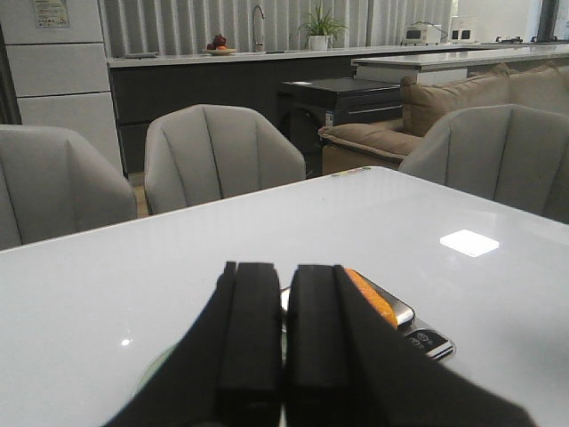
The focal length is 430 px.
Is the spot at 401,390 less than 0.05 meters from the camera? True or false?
False
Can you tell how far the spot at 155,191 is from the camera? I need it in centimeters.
111.2 centimeters
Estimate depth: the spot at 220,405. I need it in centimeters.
7.2 centimeters
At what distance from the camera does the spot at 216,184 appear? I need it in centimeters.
130.5 centimeters
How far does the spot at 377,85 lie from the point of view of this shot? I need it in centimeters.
231.4 centimeters
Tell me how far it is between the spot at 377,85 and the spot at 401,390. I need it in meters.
2.372 meters
